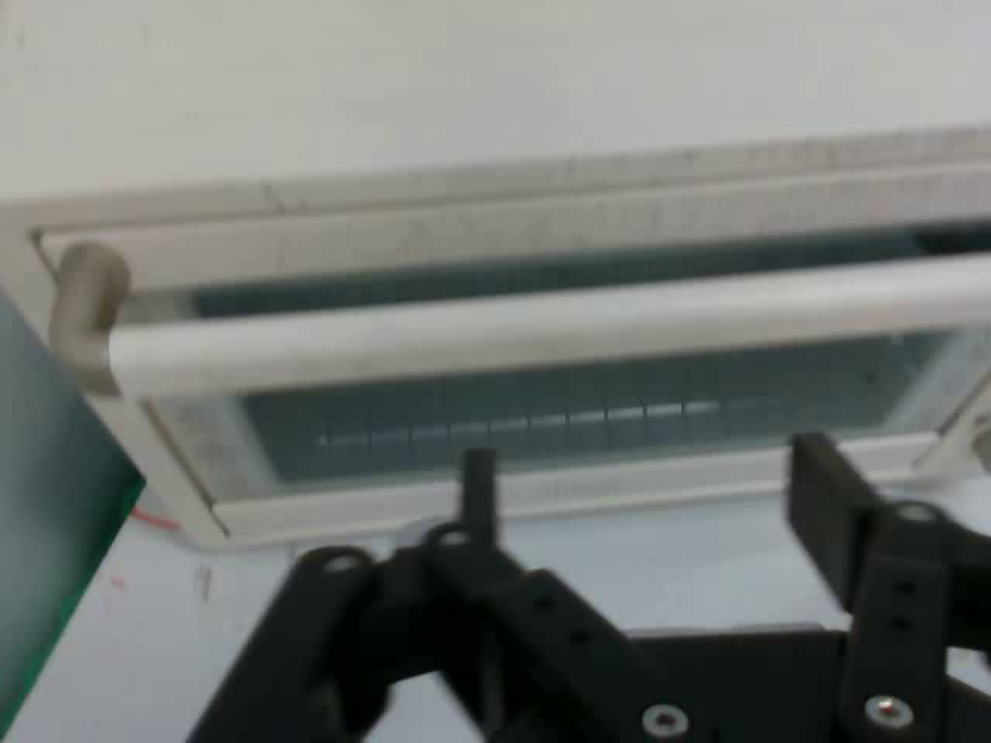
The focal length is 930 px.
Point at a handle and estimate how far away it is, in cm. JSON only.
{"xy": [544, 327], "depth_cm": 29.1}
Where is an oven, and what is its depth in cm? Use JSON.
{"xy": [465, 92], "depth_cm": 30.9}
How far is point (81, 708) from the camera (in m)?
0.510
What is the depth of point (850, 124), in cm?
30.3
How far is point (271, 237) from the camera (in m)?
0.308
